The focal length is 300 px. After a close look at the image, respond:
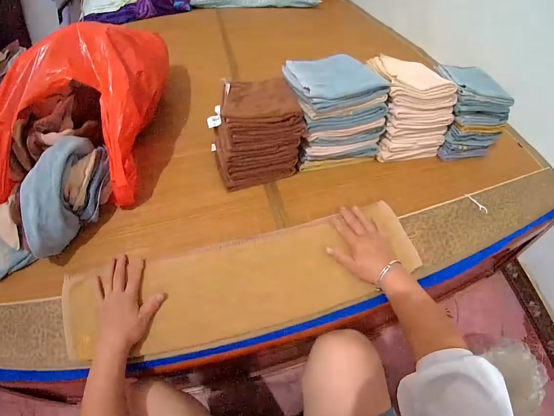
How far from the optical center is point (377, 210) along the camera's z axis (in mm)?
547

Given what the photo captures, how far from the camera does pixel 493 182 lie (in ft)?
1.973

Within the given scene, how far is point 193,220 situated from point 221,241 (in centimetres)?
7.0

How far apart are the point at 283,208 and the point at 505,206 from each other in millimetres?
527

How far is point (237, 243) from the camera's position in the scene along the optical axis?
516mm

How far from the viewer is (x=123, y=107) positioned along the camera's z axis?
462 millimetres

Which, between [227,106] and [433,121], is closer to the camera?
[227,106]

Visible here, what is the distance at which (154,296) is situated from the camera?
0.451m

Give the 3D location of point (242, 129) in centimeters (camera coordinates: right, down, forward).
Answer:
(-6.2, -13.3, 49.8)

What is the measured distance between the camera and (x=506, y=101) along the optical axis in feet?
1.705

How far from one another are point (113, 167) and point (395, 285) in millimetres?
513

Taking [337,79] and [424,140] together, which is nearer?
[337,79]

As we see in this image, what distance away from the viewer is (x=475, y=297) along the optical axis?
87.8cm

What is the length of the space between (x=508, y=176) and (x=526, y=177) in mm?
66

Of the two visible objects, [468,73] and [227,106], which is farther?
[468,73]

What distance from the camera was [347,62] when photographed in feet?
1.827

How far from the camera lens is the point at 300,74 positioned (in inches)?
21.72

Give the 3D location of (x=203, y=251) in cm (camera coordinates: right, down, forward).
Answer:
(-13.1, 7.5, 51.6)

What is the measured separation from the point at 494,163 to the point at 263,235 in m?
0.641

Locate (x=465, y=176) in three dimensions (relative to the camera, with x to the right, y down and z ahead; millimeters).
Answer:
(453, -77, 617)

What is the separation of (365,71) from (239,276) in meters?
0.452
